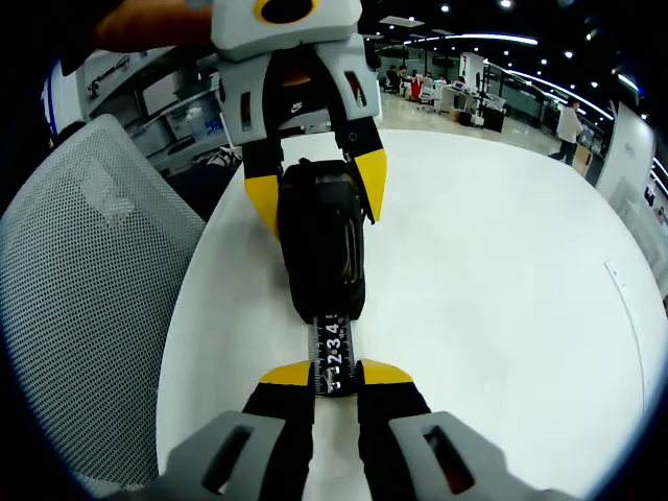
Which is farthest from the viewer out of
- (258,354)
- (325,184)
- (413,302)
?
(413,302)

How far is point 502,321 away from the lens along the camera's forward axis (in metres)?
0.131

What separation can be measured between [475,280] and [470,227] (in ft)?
0.237

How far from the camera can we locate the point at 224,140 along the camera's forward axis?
2.598ft

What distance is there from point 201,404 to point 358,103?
0.219 meters

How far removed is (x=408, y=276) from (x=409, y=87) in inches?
236.90

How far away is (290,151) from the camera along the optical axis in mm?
361

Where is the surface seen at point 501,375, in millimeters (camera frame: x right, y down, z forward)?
(113, 81, 105)

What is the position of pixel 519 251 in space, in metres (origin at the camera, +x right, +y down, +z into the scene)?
(0.194, -0.008, 0.177)

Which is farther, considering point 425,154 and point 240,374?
point 425,154

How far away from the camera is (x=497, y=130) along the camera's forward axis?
10.645ft

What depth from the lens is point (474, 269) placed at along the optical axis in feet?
0.546

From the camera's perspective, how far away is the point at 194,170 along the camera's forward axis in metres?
0.777

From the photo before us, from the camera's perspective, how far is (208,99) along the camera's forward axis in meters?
0.774

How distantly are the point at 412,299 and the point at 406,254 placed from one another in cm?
4.4

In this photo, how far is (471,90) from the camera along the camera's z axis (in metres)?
2.993

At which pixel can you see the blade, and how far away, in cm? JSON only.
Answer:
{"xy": [332, 360], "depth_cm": 11.6}

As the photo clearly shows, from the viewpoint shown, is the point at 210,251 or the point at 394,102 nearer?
the point at 210,251
